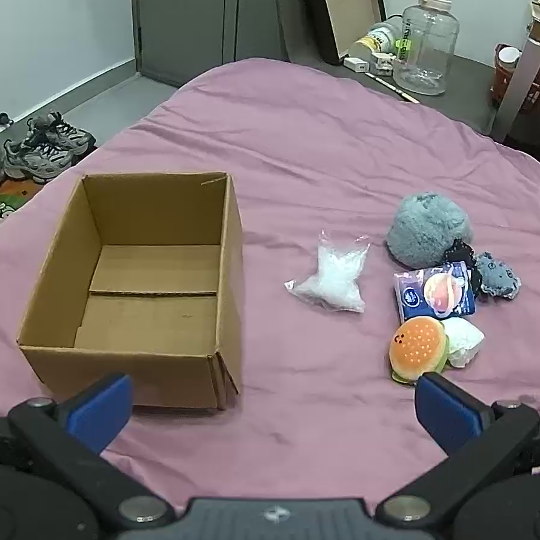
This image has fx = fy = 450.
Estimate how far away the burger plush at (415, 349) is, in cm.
39.0
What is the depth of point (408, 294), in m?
0.417
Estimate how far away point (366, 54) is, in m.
0.905
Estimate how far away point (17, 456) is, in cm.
7.9
